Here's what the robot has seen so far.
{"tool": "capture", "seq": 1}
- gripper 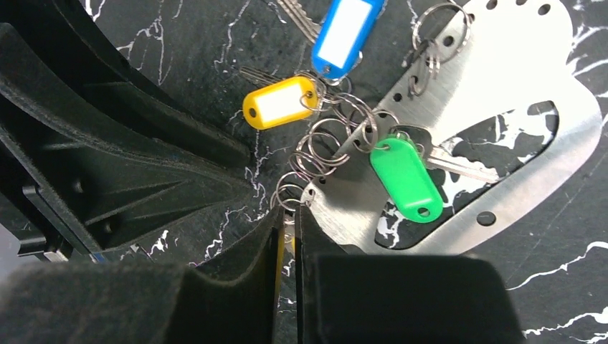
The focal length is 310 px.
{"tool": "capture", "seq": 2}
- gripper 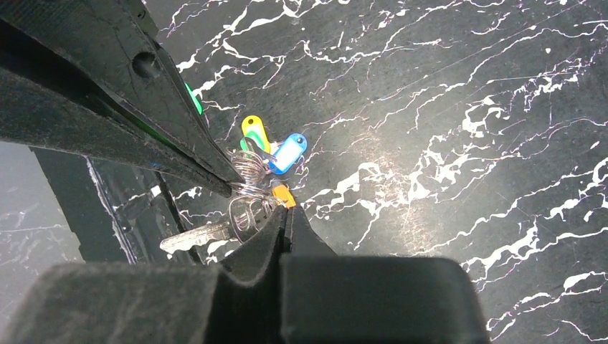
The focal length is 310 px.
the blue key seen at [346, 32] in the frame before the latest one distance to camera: 14cm
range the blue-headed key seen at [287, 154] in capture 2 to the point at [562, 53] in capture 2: 29cm
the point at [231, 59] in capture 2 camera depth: 33cm
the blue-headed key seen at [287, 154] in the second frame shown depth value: 31cm
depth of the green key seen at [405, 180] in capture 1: 15cm
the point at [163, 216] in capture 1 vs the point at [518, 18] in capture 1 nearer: the point at [518, 18] in capture 1
